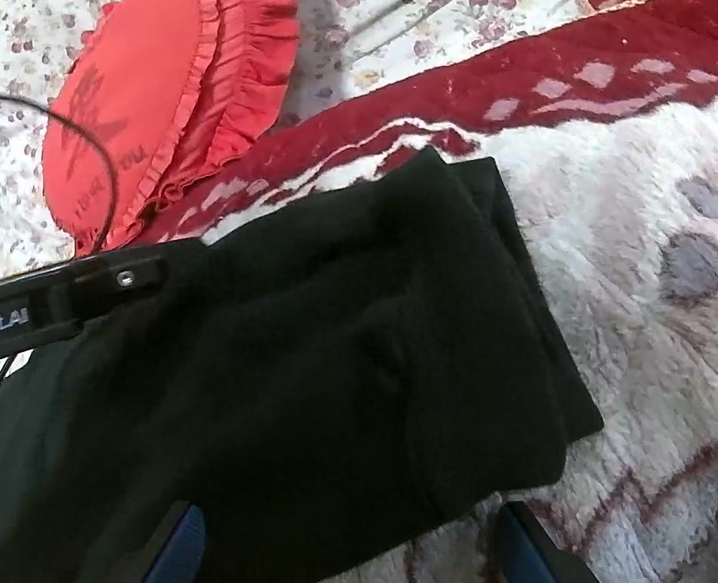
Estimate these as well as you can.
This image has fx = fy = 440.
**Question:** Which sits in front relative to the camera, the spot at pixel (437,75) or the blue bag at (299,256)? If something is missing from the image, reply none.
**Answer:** none

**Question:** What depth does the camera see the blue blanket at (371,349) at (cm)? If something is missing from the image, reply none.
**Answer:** none

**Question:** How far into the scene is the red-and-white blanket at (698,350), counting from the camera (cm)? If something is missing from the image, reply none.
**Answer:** Roughly 9.0 cm.

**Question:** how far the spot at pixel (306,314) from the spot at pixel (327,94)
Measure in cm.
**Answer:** 37.7 cm

